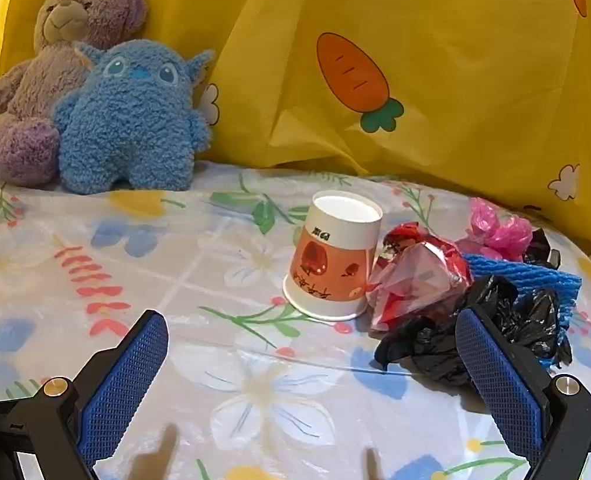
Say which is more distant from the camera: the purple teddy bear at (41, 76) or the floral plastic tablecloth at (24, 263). the purple teddy bear
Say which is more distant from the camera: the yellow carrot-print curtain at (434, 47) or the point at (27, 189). the yellow carrot-print curtain at (434, 47)
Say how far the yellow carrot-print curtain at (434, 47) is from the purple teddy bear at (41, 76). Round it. ~56 cm
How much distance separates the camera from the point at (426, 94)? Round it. Maybe 44 cm.
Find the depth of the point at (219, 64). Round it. I'd say 40 cm.
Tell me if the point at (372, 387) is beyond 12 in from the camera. No.
